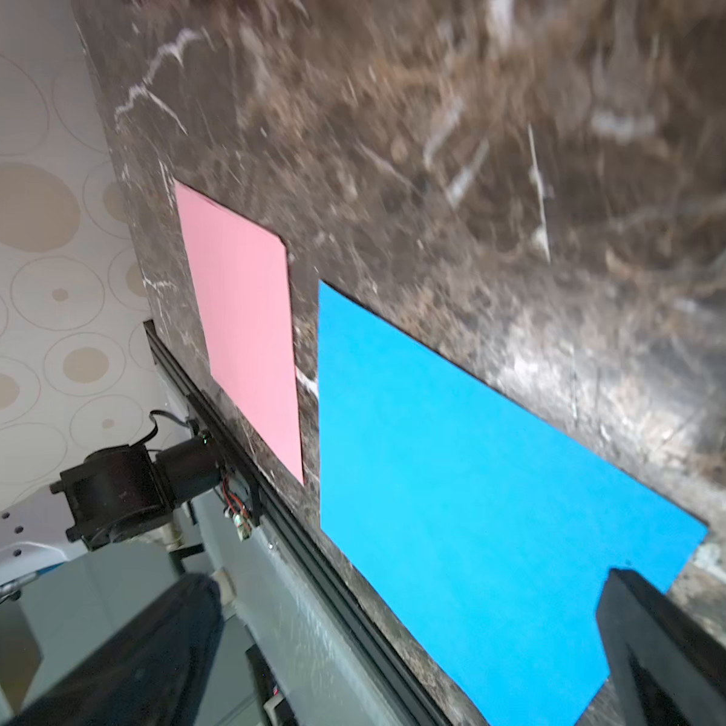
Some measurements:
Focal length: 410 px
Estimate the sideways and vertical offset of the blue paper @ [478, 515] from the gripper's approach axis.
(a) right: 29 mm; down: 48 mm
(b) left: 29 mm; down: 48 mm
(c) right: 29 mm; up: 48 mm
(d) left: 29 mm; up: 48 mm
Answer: a
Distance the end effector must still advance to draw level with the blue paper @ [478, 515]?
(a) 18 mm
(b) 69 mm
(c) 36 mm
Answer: b
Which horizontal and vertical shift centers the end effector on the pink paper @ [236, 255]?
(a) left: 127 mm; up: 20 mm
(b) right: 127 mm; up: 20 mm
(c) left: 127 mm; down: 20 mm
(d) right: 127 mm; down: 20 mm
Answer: a
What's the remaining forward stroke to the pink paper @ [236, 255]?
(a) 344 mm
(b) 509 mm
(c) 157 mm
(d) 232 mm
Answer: d
